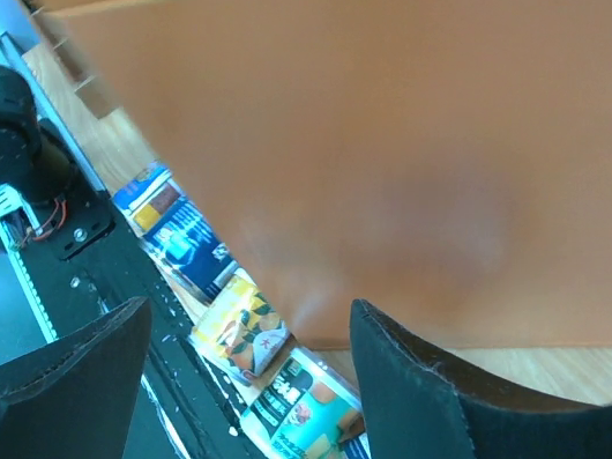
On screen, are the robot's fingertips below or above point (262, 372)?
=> Above.
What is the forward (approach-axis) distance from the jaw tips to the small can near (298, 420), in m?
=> 0.027 metres.
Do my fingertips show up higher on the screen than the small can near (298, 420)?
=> Yes.
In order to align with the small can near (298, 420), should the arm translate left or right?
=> Right.
